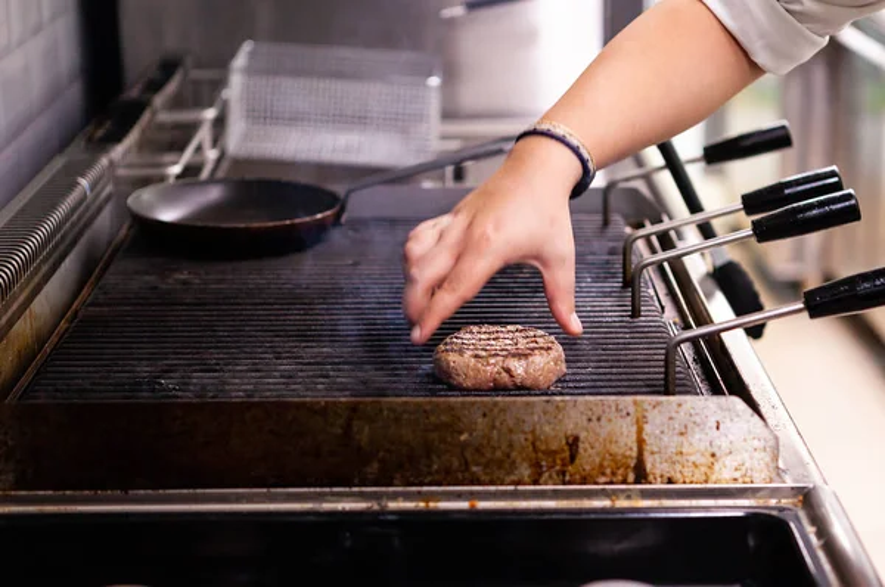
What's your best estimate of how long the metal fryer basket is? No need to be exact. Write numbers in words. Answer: Twenty-eight centimetres
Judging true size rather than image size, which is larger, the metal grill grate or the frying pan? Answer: The metal grill grate
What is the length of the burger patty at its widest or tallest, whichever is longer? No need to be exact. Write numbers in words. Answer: Eleven centimetres
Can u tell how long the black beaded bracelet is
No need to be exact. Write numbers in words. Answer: Six centimetres
